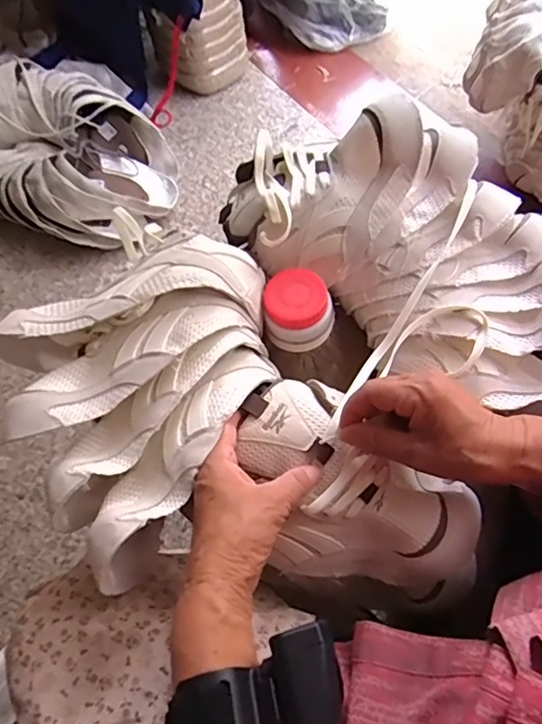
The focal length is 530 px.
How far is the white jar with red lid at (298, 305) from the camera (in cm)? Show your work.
Edge pixels: (298, 267), (298, 353)
Real size ≈ 7.8 cm
Apparent size = 353 - 267 = 86 px
Distance from the camera = focal length · real size / apparent size = 530 · 7.8 / 86 = 48.1 cm
